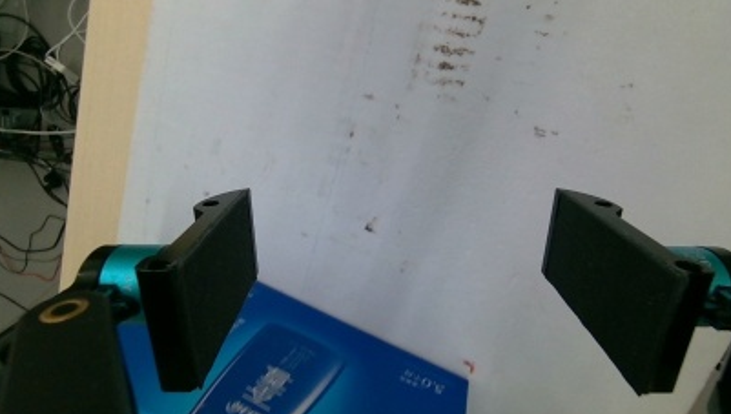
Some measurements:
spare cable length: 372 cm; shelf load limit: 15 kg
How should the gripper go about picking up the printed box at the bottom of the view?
Grip it gently by opposite edges so the box isn't crushed or dented.

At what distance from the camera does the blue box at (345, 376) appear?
approximately 28.3 cm

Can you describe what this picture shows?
Two black gripper jaws are open above a smudged white surface, with part of a blue box at the bottom and tangled cables off to the left.

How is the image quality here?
Fairly soft and a bit grainy.

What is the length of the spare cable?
The spare cable is 372 cm long.

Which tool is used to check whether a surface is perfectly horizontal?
A spirit level.

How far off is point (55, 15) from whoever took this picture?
approximately 118.6 cm

